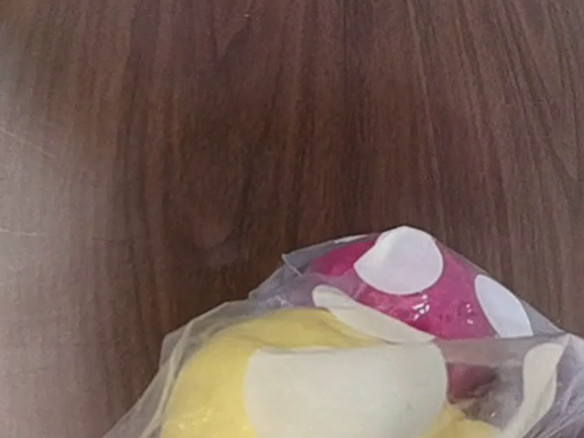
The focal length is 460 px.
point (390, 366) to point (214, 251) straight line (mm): 110
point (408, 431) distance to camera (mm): 80
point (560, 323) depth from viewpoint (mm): 208
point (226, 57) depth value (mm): 204
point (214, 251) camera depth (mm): 184
